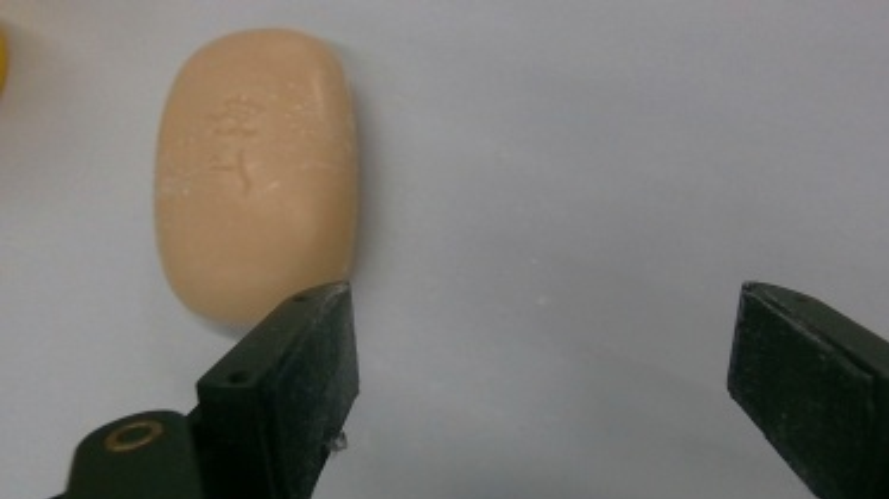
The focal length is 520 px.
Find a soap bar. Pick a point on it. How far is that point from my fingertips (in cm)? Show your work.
Where the fingertips would meet: pixel (543, 314), depth ≈ 11.2 cm
Soap bar: pixel (257, 141), depth ≈ 14.1 cm
Forward = object depth − fingertip depth = 14.1 − 11.2 = 2.9 cm
Right of the fingertips ≈ -7.6 cm
Down from the fingertips ≈ -4.6 cm
Straight-line distance = √(forward² + right² + down²) = √(2.9² + (-7.6)² + (-4.6)²) = 9.3 cm
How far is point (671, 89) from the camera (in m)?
0.158
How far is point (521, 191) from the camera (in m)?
0.155
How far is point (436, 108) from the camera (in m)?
0.164
